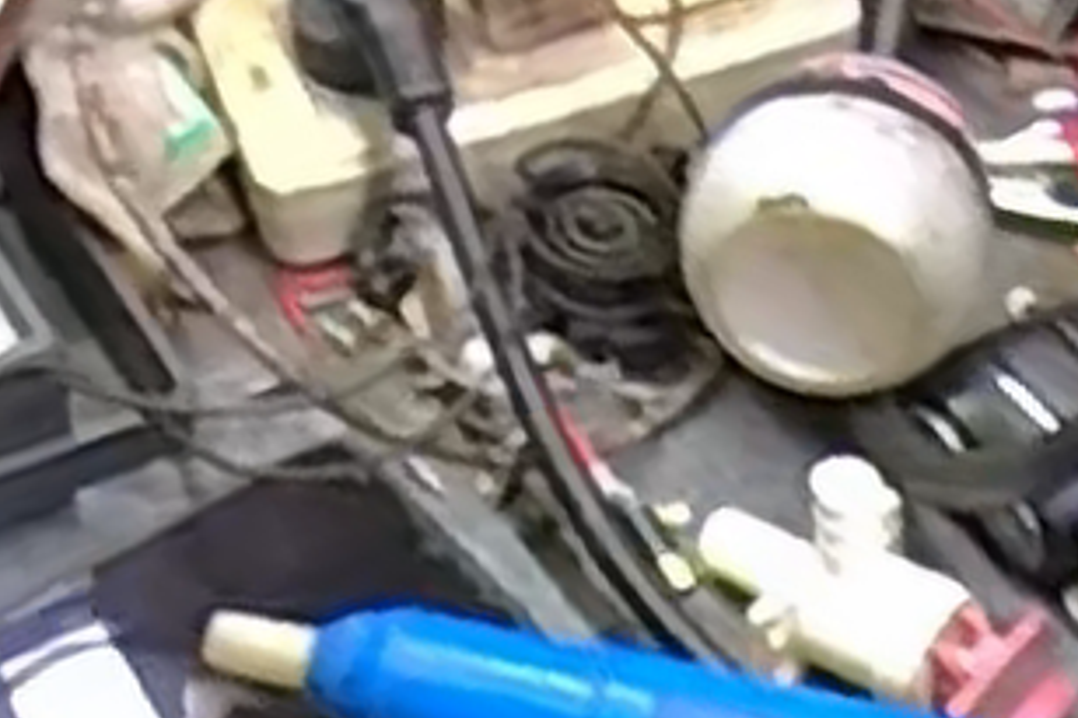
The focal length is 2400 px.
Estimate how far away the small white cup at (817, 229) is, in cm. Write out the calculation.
Edges: (835, 57), (835, 402)
Actual size ≈ 7.2 cm
Size in pixels = 402 − 57 = 345 px
Depth = focal length × actual size ÷ size in pixels = 2400 × 7.2 ÷ 345 = 50.1 cm
